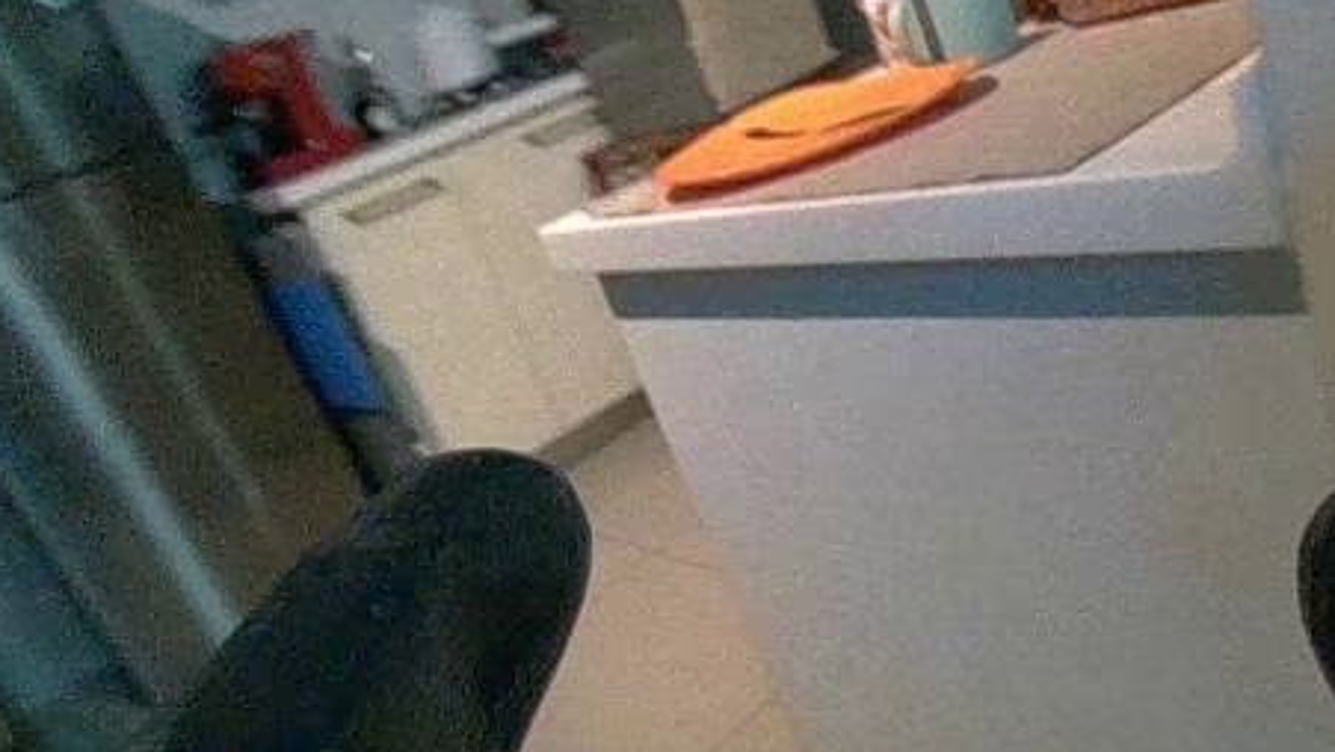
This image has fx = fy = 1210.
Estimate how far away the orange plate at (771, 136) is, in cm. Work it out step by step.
Real size: about 21.4 cm
Endpoints: (655, 175), (975, 68)
Size in pixels = sqrt((975 - 655)^2 + (175 - 68)^2) = 337 px
Depth = focal length * real size / size in pixels = 1210 * 21.4 / 337 = 76.8 cm
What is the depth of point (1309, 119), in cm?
40.4
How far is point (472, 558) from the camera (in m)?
0.082
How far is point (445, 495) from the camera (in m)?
0.086
